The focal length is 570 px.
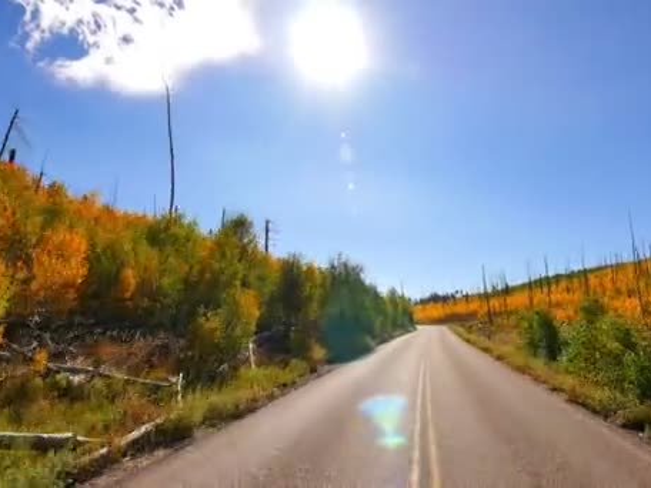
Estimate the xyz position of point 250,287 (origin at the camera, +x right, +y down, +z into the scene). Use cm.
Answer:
(-476, 279, 3708)

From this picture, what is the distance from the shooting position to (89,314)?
28235 millimetres

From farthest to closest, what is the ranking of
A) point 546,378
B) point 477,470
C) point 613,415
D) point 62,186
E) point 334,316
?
point 334,316, point 62,186, point 546,378, point 613,415, point 477,470

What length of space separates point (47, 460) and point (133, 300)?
69.6 ft

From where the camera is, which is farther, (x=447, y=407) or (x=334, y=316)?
(x=334, y=316)

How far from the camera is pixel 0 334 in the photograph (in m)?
17.5

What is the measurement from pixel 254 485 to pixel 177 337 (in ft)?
64.9

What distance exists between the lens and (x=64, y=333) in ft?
79.7

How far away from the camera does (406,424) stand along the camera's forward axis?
13318mm

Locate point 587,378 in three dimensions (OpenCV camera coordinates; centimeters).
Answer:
(999, 515, 2125)

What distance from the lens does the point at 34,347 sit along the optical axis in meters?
20.4

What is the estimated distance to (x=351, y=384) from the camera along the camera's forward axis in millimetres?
22666

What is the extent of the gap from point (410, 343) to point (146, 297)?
33756 mm

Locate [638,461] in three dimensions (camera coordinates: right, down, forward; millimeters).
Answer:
(5251, 3652, 9285)

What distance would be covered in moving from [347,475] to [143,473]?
3312 mm

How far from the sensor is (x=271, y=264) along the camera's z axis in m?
45.4

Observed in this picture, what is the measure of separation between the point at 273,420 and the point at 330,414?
1555 mm

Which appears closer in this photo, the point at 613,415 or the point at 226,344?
the point at 613,415

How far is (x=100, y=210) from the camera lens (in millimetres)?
43938

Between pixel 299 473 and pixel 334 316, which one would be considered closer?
pixel 299 473

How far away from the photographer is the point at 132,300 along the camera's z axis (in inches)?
1169

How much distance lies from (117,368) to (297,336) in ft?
56.0

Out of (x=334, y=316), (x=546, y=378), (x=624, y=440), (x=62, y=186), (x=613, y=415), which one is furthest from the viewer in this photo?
(x=334, y=316)
